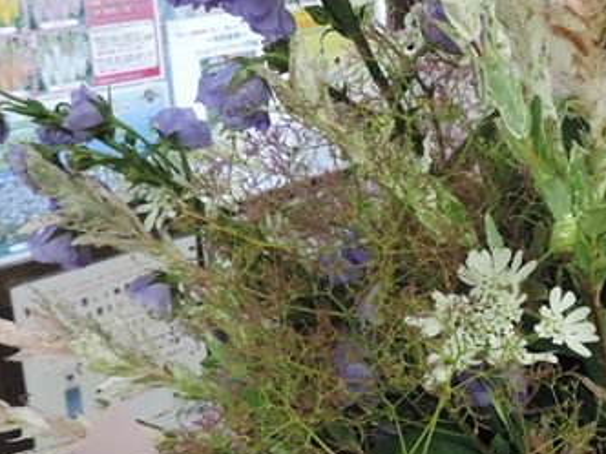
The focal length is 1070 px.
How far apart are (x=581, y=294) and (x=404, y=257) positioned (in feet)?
0.26

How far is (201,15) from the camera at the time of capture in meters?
1.89

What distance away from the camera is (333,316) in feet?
1.62

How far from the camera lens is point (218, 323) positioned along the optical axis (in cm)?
50

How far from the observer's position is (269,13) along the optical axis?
44 cm

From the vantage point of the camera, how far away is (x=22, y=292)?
69.0 inches

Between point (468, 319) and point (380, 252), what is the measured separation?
0.06 metres

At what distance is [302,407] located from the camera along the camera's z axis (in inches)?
18.9

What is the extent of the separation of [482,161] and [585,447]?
13 cm

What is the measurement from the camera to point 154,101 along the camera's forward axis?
1893mm

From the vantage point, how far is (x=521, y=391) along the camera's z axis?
1.47 feet

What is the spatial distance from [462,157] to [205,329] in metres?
0.14

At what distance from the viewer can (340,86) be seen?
51cm

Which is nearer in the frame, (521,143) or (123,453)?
(521,143)

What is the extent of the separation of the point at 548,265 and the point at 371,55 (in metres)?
0.13

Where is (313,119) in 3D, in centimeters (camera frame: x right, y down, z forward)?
(0, -5, 46)

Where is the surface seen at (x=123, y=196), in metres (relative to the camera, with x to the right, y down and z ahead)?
(-0.09, -0.02, 0.54)

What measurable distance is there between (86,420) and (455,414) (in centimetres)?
19

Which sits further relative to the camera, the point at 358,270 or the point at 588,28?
the point at 358,270

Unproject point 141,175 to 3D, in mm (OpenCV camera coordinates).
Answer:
(-76, -25, 523)

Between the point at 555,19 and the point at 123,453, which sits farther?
the point at 123,453
